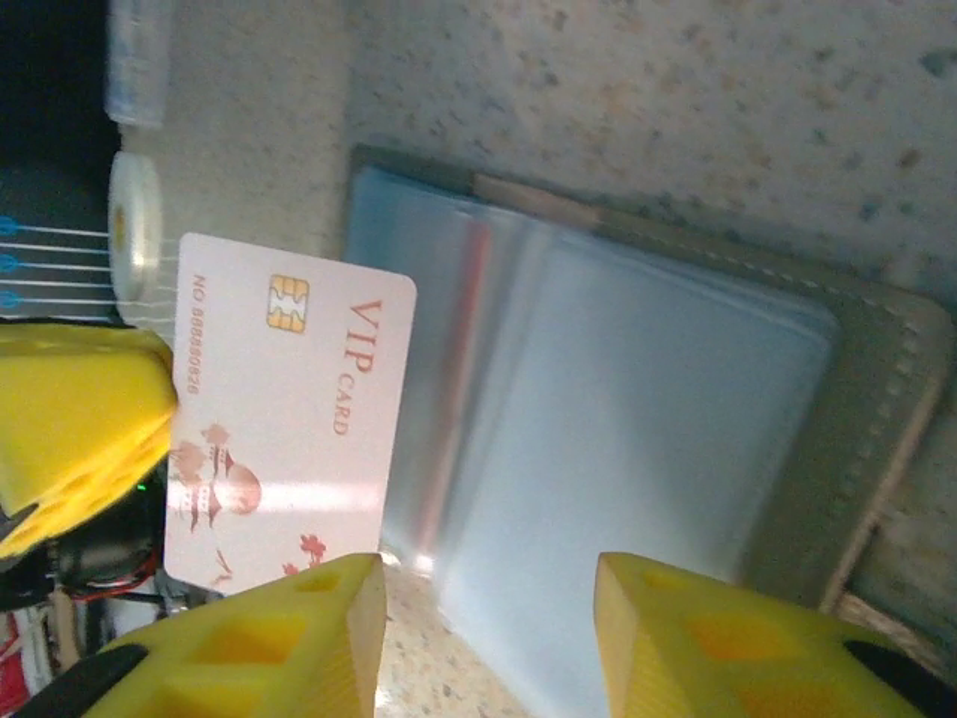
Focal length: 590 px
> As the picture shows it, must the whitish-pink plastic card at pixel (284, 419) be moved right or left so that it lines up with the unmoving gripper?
right
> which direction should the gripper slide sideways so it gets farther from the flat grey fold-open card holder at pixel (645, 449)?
left
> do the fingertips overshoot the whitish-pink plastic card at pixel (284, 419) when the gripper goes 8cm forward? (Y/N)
Y
